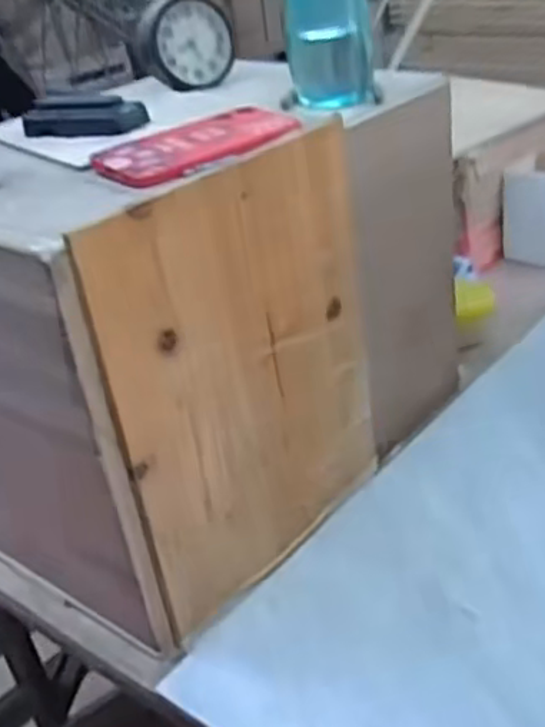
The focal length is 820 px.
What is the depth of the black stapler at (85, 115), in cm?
72.1
